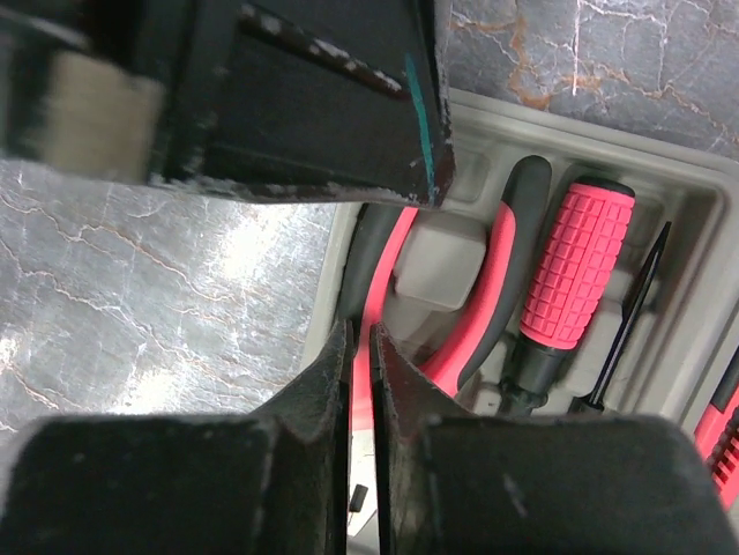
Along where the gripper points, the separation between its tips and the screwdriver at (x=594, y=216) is 0.8 inches.
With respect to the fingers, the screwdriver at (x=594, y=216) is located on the right.
